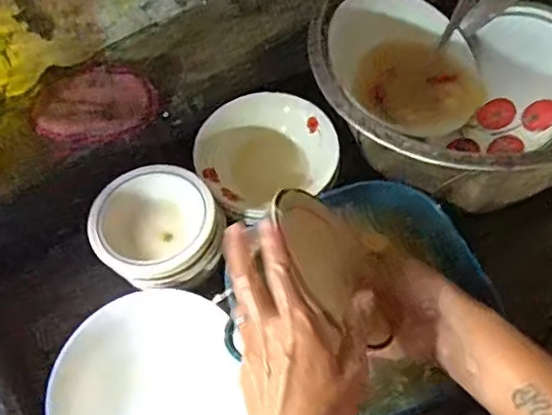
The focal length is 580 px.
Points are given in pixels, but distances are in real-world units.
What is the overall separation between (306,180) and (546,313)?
0.28 m

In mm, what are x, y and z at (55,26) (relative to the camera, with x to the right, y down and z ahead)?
(-214, -176, 563)

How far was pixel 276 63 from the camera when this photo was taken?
618mm

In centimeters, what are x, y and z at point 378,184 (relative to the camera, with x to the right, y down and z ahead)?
(9.9, -2.3, 56.0)

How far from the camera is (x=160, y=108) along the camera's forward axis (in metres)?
0.58

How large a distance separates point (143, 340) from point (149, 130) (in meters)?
0.20

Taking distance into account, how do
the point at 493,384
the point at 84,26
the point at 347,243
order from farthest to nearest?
the point at 84,26 > the point at 347,243 > the point at 493,384

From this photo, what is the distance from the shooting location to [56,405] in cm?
47.8

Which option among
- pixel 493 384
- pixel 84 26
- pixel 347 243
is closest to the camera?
pixel 493 384

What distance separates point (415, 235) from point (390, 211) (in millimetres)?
33

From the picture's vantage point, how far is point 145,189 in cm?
55.6

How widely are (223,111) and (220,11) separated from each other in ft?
0.39

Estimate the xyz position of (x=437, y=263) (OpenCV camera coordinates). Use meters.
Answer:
(0.153, 0.053, 0.546)

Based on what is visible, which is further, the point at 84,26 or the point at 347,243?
the point at 84,26

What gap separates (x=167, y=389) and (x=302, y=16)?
0.40 meters

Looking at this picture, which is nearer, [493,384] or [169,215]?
[493,384]

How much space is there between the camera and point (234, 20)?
63.3 centimetres

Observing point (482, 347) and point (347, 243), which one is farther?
point (347, 243)

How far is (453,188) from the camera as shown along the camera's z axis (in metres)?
0.52

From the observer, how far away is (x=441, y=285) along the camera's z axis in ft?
1.45

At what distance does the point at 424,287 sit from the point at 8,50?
43.9 cm

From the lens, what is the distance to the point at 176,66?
59.9cm

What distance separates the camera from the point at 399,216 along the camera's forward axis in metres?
0.56
